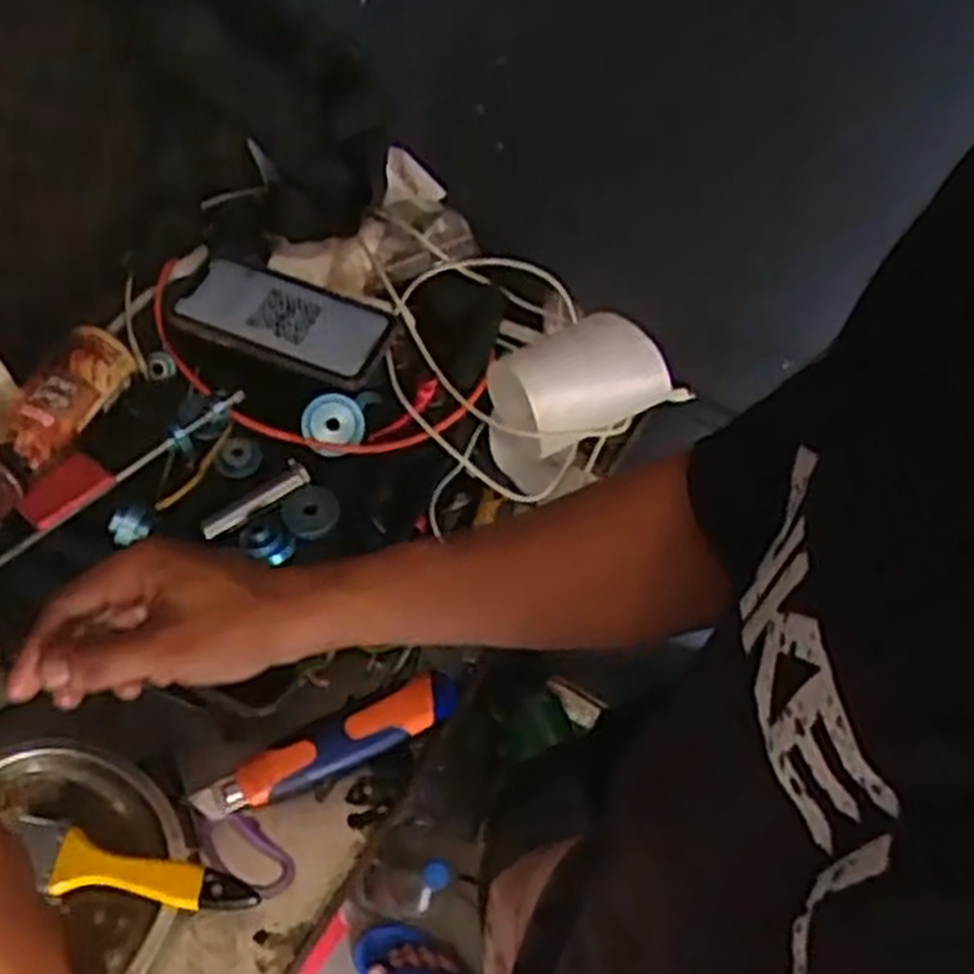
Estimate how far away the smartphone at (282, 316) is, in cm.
70.3
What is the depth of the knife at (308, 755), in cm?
60.5
